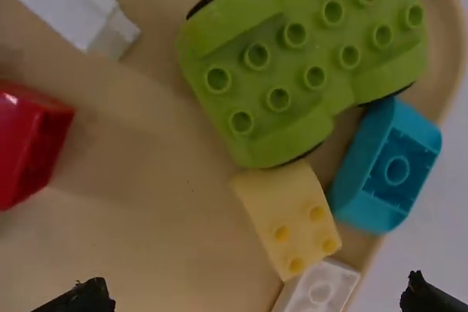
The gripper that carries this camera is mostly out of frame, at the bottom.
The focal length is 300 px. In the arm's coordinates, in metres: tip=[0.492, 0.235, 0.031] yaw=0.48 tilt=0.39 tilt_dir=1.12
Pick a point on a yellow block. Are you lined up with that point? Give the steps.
Yellow block: pixel (287, 215)
Going straight down, the gripper lands at: (222, 240)
Gap right in the image ≈ 0.023 m
Gap up in the image ≈ 0.016 m
Image right, in the arm's axes = (cos(yaw), sin(yaw)) = (cos(0.48), sin(0.48)) = (0.887, 0.462)
Image up, in the arm's axes = (-sin(yaw), cos(yaw)) = (-0.462, 0.887)
Move = gap right × image right + gap up × image up = 0.023 × (0.887, 0.462) + 0.016 × (-0.462, 0.887) = (0.013, 0.025) m
New position = tip + move = (0.492, 0.235) + (0.013, 0.025) = (0.505, 0.260) m
Length of the move = √(0.013² + 0.025²) = 0.028 m
Lined up (within 0.02 m)? 0.028 ≥ 0.02, so no
